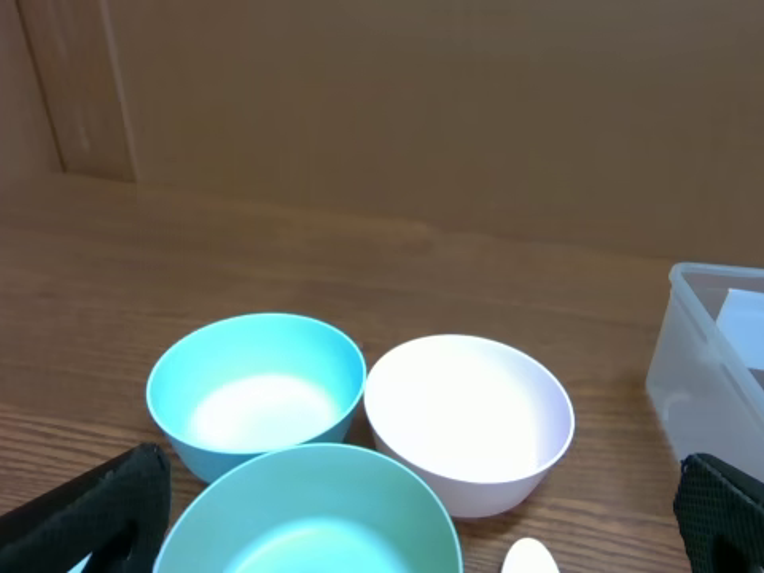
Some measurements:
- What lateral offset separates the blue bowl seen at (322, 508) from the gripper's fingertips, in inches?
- 2.1 in to the left.
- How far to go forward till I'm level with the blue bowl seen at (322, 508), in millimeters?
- 112 mm.
